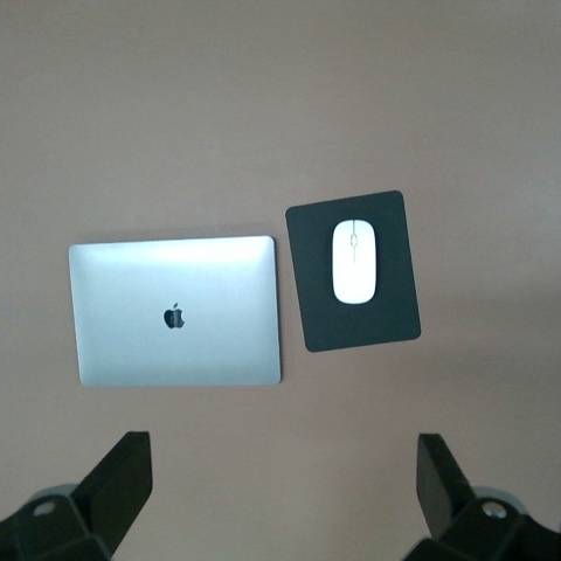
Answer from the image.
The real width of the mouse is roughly 5.9 centimeters.
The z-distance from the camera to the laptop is 65.1 centimeters.
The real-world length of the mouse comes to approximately 11.5 centimeters.
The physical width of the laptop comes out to 21.0 centimeters.
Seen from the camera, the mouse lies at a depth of 61.2 centimeters.
